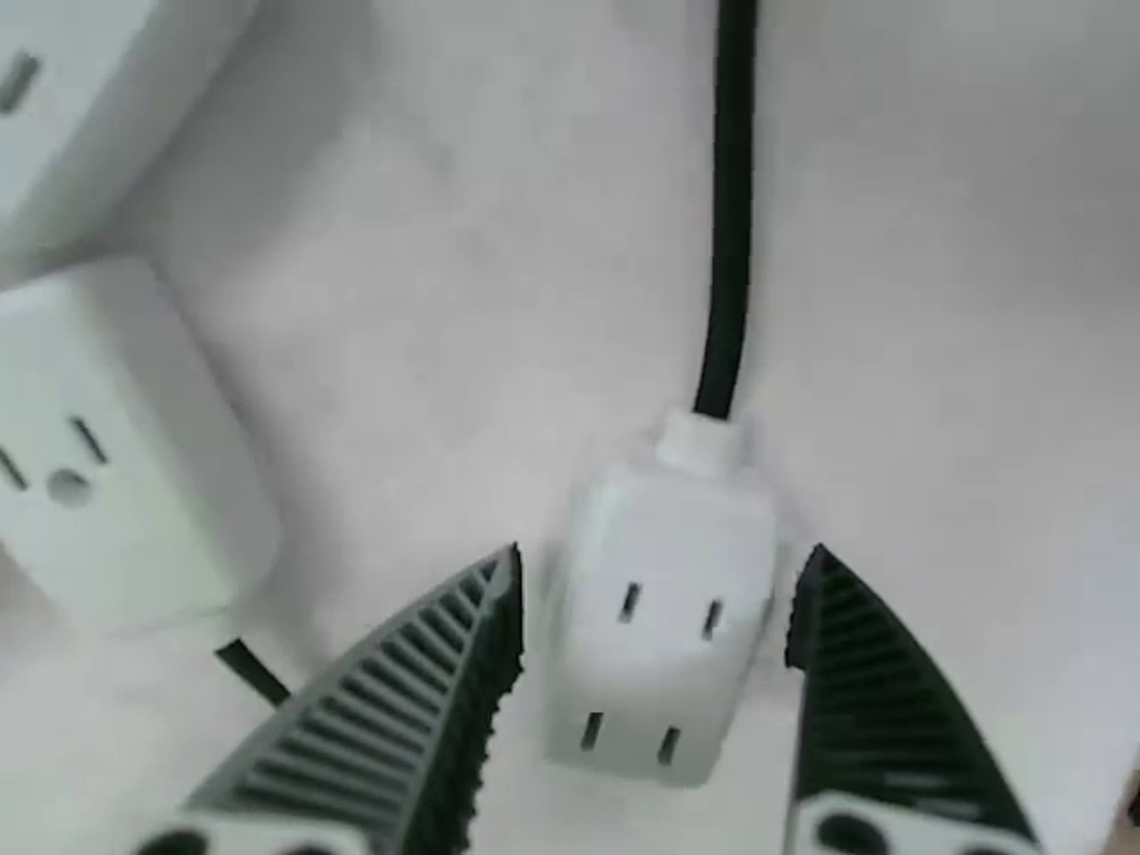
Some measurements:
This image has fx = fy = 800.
Q: In this image, is the white outlet block near column 658, row 631 narrower than 49mm?
A: yes
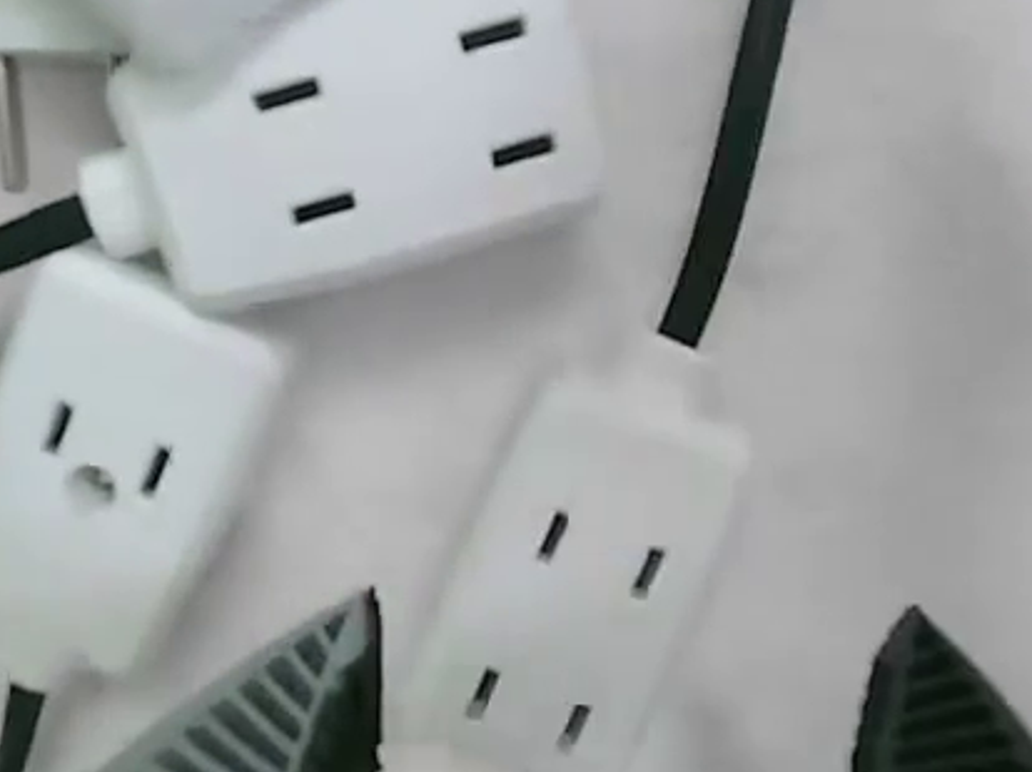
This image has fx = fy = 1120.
Q: In this image, is the slim outlet block near column 572, row 608 narrower than 50mm?
A: yes
